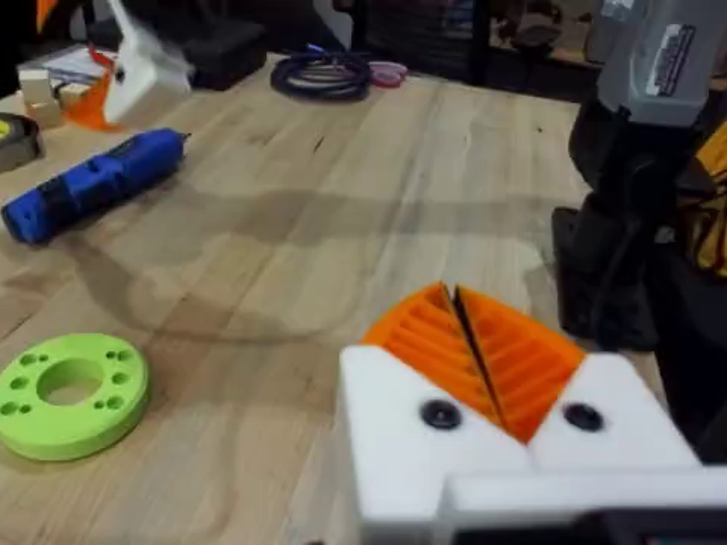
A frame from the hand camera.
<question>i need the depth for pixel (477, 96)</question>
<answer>Maybe 890 millimetres.</answer>
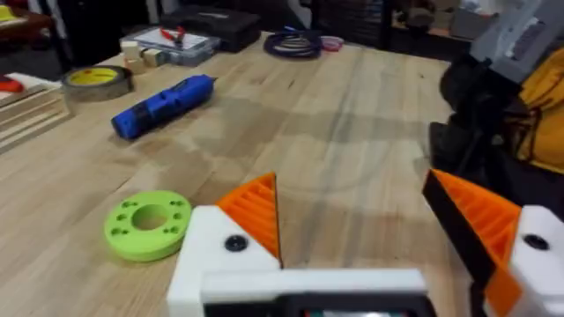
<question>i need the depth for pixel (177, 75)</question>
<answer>Maybe 679 millimetres.</answer>
